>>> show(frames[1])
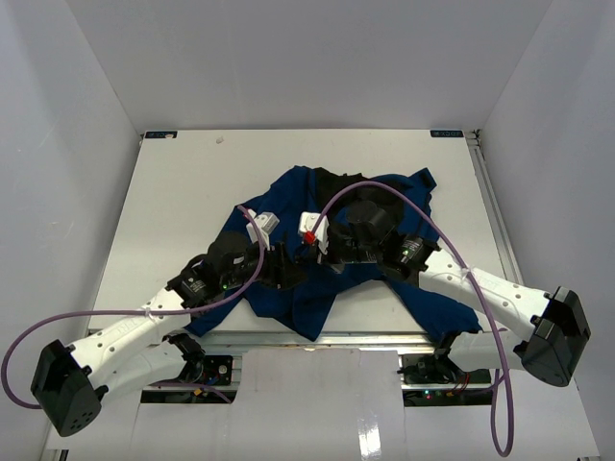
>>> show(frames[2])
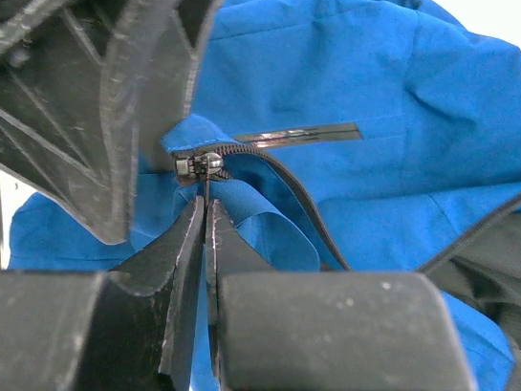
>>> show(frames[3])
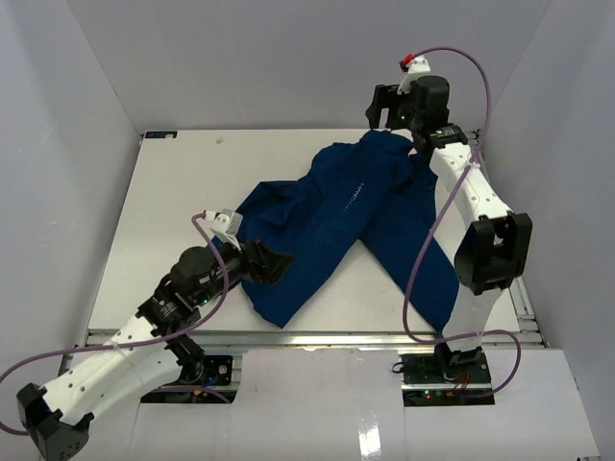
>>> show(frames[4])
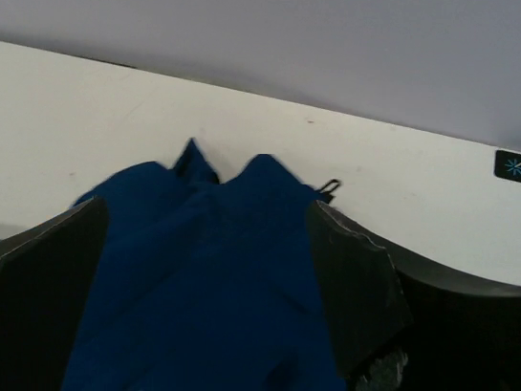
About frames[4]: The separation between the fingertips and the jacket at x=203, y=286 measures 0.211 m.
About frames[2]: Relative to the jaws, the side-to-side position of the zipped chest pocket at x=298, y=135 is 0.072 m to the right.
